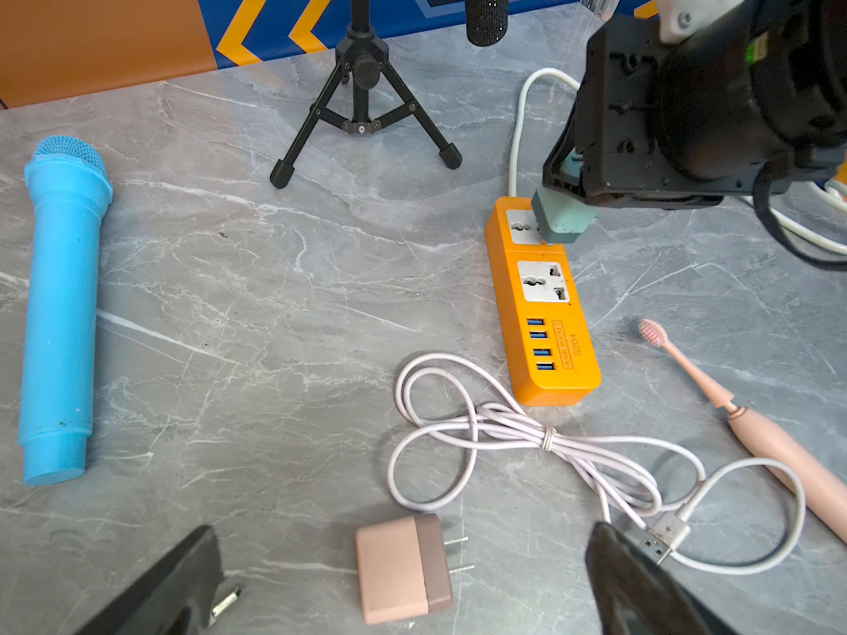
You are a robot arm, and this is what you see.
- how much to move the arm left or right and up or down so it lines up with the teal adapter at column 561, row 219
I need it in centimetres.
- 10.4 centimeters right, then 3.6 centimeters up
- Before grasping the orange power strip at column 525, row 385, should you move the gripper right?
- yes
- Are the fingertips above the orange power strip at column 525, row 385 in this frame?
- no
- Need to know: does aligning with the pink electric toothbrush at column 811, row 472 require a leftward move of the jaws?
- no
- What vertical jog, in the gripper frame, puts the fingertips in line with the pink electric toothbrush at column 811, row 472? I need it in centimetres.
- 9.8 centimeters down
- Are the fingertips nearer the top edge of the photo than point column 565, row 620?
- yes
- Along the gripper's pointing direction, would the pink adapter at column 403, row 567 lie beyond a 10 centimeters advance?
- no
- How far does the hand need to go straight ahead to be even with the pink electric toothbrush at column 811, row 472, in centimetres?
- about 11.5 centimeters
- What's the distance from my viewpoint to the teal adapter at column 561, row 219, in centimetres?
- about 25.2 centimeters
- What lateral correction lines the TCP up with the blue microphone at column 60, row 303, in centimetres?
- 21.2 centimeters left
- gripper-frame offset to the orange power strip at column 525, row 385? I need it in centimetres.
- 8.0 centimeters right, then 5.7 centimeters down, then 14.6 centimeters forward
